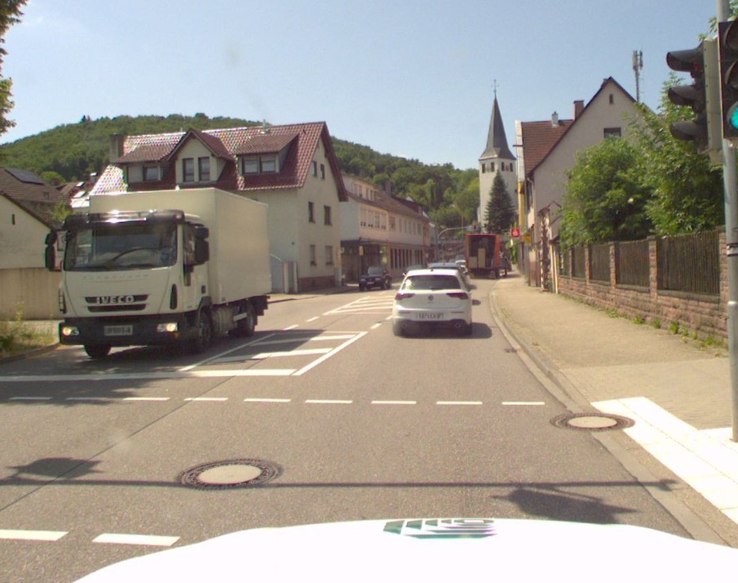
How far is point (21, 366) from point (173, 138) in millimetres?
41787

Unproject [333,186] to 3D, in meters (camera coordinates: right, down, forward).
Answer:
(-2.49, -7.95, 51.75)

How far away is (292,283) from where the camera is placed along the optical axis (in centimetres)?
4385

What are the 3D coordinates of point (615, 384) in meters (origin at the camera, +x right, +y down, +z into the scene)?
(2.96, 1.08, 7.87)

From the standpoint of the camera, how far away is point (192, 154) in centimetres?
4630

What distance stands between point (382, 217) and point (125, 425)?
59166 mm

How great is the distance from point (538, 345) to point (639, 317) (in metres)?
3.76

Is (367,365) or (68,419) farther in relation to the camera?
(367,365)

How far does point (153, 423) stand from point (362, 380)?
2926mm

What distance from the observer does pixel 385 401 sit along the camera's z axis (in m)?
7.73

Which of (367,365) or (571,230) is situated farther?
(571,230)

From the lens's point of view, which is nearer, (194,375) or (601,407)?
(601,407)

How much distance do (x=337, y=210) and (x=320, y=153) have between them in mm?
5244

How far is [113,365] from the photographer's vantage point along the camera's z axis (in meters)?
11.5

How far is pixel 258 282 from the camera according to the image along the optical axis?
16111 millimetres

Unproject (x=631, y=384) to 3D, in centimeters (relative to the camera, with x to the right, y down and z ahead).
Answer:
(311, 108, 778)

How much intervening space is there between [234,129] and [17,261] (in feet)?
66.8

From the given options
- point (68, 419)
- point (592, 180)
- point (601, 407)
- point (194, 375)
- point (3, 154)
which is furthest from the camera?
point (592, 180)

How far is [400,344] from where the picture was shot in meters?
13.2

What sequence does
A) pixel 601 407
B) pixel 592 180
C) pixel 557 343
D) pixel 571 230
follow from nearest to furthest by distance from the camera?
pixel 601 407 → pixel 557 343 → pixel 592 180 → pixel 571 230

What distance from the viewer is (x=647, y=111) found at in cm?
1280

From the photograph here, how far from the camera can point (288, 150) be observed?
46.8m

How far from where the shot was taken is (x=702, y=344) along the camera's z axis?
9908 mm
